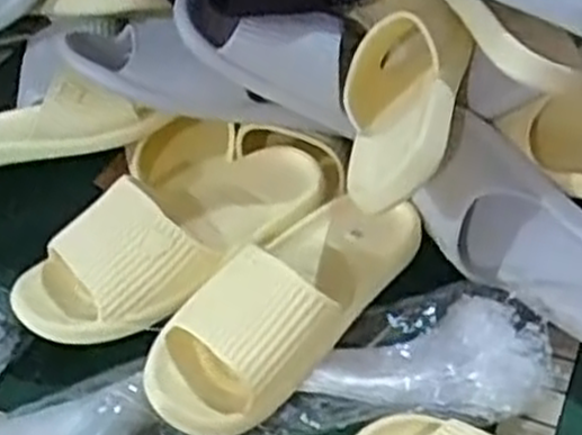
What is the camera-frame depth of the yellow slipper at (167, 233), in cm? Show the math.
Edge pixels: (35, 335), (292, 146)
Physical size across the view ~ 25.5 cm
Apparent size = sqrt((292 - 35)**2 + (335 - 146)**2) = 319 px
Focal length ~ 890 px
Depth = focal length * physical size / apparent size = 890 * 25.5 / 319 = 71.1 cm
